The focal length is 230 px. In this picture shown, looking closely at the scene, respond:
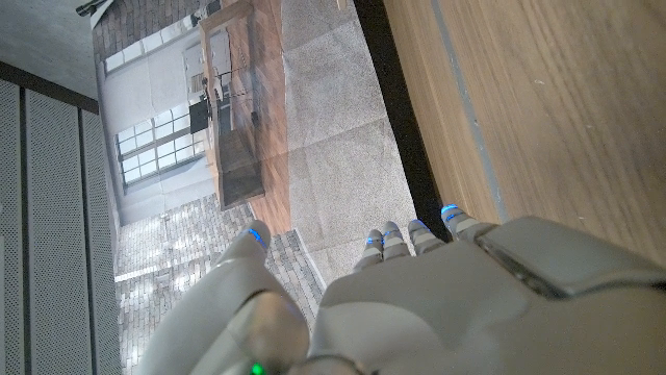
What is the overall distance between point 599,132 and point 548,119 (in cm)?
3.6

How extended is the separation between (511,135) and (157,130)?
78.2 cm

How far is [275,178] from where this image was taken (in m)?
0.533

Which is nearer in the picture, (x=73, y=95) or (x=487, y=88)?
(x=487, y=88)

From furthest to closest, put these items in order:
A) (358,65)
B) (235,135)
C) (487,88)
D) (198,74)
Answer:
(198,74) > (235,135) > (358,65) > (487,88)

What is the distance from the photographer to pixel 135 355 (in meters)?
0.573

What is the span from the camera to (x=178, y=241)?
0.577 metres

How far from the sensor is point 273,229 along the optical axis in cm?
51.9

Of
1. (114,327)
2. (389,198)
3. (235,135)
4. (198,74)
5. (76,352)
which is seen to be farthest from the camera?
(114,327)

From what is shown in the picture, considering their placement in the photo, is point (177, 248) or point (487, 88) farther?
point (177, 248)

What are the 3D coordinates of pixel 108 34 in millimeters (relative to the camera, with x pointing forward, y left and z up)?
(733, 717, 479)

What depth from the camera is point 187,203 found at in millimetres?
583

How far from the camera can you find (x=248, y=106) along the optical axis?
1.879ft

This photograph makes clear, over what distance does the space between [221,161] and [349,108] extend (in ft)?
1.098

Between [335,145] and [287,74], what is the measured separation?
209mm

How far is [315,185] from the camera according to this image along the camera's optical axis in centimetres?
50.7

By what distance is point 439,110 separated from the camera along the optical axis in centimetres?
35.6

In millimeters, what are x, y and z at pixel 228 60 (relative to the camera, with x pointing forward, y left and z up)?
(604, 277, 332)

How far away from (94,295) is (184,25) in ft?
3.949

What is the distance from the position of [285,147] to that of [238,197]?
157 mm

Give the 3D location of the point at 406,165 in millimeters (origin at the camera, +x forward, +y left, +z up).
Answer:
(496, -155, 67)

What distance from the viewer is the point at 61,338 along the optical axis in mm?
968

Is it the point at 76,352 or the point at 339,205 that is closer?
the point at 339,205
